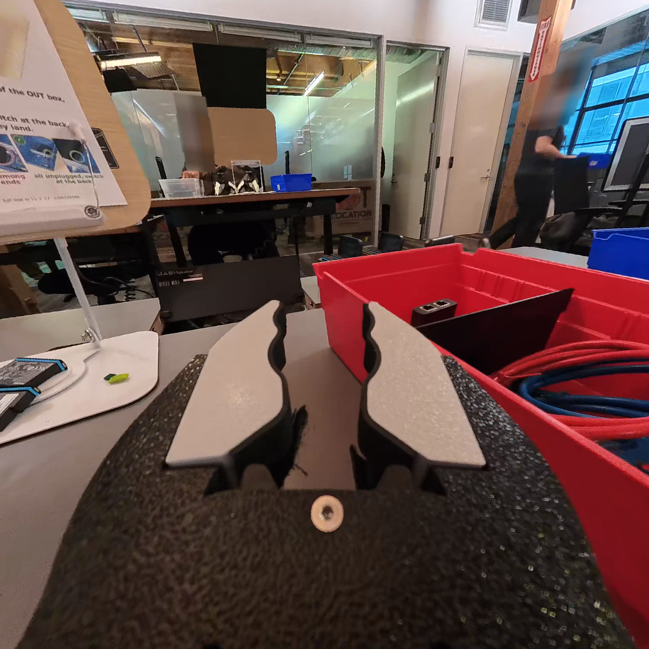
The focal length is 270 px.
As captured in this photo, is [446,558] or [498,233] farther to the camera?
[498,233]

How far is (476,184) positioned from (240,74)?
4488 mm

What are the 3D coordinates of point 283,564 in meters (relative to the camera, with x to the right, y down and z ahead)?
(-0.006, 0.038, 0.043)

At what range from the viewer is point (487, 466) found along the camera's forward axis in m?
0.061

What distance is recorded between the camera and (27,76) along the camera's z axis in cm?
24.9

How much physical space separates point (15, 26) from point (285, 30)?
155.85 inches

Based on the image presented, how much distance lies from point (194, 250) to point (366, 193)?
2.898 metres

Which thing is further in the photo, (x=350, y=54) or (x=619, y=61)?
(x=619, y=61)

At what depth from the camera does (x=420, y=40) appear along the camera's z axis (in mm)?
3314

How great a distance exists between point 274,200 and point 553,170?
1.846m

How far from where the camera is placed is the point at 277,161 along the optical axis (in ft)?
11.183

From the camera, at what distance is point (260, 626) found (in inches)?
1.49

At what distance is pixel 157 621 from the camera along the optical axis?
0.038m

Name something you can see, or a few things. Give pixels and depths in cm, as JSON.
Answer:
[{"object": "red bin", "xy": [351, 291], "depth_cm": 22.0}, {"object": "person", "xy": [541, 182], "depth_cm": 249.9}, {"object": "printed sheet", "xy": [45, 140], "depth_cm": 25.7}, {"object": "black divider", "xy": [498, 323], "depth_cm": 23.1}, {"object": "grey table", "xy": [70, 474], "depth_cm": 19.8}]

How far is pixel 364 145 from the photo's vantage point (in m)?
3.680

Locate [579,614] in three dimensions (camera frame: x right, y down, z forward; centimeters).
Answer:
(3.9, 4.4, 4.1)

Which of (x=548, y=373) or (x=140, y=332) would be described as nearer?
(x=548, y=373)

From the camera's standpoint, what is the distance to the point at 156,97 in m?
2.810
